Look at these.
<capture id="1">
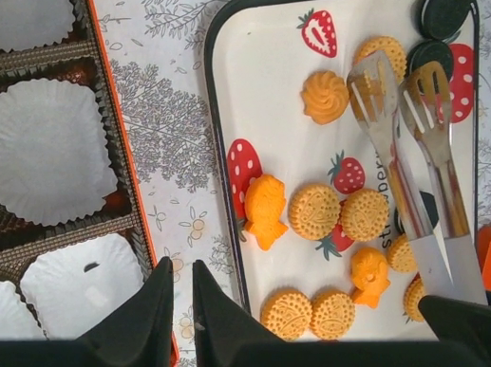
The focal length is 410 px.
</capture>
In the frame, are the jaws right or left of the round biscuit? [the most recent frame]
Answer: Left
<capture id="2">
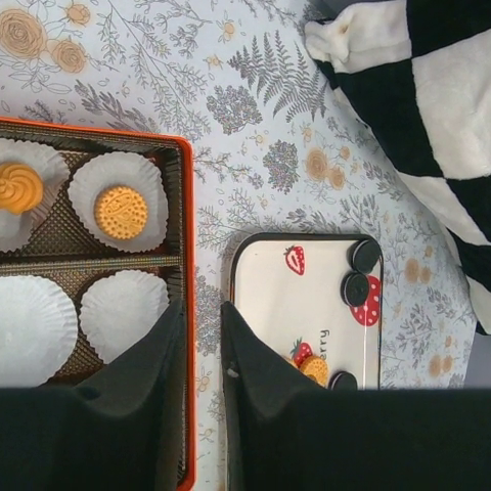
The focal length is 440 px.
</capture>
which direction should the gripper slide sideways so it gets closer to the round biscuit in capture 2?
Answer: Left
